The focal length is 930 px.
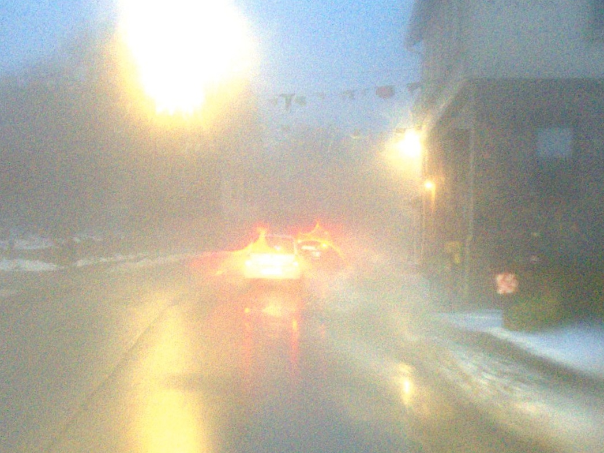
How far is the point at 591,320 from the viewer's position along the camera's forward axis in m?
13.6

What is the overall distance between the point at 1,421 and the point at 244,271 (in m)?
17.4

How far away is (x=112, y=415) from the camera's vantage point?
735 cm

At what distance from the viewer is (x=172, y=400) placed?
813 centimetres

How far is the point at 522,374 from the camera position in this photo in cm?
958

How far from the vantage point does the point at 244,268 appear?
79.8 feet

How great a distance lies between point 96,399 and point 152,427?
1235mm

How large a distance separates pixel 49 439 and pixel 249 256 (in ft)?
58.5

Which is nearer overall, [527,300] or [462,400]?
[462,400]

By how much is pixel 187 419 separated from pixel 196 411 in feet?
1.67

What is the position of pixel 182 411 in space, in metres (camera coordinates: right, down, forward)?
(-1.01, 1.49, 7.81)

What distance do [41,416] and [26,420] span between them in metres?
0.25

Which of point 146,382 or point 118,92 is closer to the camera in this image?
point 146,382

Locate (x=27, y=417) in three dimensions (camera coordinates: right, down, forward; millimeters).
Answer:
(-2126, 1411, 7091)

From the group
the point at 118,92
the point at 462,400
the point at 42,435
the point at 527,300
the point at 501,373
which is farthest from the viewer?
the point at 118,92

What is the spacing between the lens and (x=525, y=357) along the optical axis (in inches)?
430

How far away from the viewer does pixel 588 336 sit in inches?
501

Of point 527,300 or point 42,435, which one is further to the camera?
point 527,300

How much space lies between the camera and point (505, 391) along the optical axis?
8691mm

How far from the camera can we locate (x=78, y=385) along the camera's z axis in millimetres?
8802

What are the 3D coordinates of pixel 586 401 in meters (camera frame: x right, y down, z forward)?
(2.36, 1.39, 7.92)

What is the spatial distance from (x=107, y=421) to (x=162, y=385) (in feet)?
4.86

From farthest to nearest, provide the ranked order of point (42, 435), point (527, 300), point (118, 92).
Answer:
point (118, 92), point (527, 300), point (42, 435)
